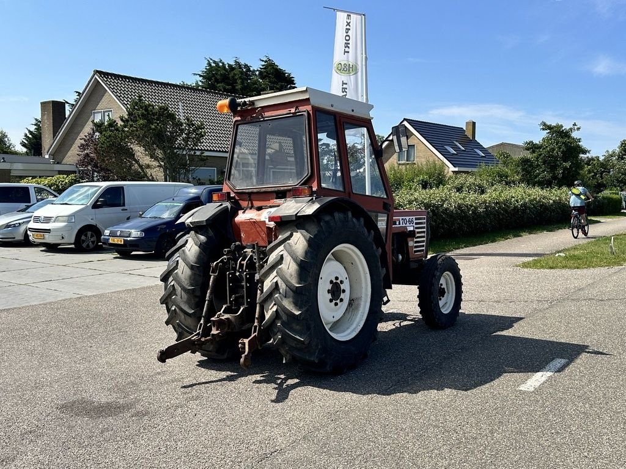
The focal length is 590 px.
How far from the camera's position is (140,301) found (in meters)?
9.12

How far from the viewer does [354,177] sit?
19.5 ft

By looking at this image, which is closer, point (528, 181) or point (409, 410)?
point (409, 410)

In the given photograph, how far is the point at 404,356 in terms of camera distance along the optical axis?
5.72m

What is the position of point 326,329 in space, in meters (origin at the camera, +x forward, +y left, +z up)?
(4.98, -0.12, -0.80)

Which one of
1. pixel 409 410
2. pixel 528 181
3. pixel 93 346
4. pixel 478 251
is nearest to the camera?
pixel 409 410

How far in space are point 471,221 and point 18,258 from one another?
42.7 ft

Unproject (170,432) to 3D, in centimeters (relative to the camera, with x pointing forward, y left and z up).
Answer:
(402, 96, -134)

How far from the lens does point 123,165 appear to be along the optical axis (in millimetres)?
23516

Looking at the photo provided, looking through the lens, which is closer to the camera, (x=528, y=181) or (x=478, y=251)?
(x=478, y=251)

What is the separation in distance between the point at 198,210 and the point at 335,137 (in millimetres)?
1529

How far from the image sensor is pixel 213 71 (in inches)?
1875

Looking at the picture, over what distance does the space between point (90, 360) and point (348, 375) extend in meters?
2.66

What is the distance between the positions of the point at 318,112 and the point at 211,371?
2601mm

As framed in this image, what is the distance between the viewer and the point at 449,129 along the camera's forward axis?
43.9 meters

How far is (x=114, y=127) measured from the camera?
23.0m

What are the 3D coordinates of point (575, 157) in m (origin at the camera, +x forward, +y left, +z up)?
(29.97, -13.27, 3.88)

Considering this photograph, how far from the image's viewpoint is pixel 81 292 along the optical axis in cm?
993

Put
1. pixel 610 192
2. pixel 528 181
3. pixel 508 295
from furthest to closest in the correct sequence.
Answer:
1. pixel 610 192
2. pixel 528 181
3. pixel 508 295

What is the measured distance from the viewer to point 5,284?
35.6ft

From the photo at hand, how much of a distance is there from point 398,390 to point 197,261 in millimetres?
2101

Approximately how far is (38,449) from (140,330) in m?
3.50

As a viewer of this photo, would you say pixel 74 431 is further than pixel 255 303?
No
